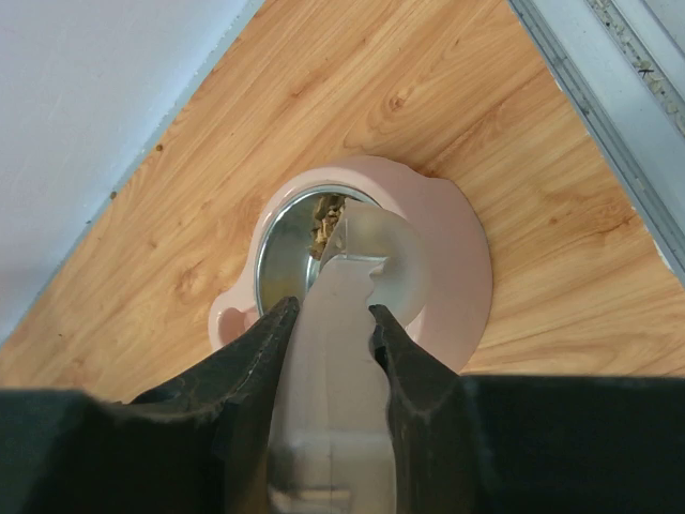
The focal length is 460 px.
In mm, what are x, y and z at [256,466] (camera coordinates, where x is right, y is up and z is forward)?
(-16, -39, 86)

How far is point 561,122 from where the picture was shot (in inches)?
9.12

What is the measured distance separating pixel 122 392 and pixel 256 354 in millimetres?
526

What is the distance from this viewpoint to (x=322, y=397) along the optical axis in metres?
0.100

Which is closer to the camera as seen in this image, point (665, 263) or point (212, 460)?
point (212, 460)

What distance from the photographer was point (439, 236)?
9.29 inches

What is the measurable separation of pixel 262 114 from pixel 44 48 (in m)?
0.182

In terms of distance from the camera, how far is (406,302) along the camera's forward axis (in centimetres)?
18.2

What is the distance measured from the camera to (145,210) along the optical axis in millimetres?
499

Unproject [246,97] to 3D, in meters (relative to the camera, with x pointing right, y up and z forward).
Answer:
(-0.080, 0.134, 0.387)

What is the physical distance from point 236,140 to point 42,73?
171 millimetres

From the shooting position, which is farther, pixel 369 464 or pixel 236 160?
pixel 236 160

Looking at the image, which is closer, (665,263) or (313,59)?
(665,263)

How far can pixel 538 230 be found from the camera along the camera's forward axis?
0.241 m

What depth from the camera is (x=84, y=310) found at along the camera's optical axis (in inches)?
24.00

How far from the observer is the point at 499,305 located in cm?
25.5

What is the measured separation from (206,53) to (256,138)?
0.110 metres

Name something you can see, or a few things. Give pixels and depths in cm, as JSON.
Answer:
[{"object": "aluminium rail", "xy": [673, 129], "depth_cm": 21.0}, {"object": "translucent scoop", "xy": [359, 305], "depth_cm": 13.8}]
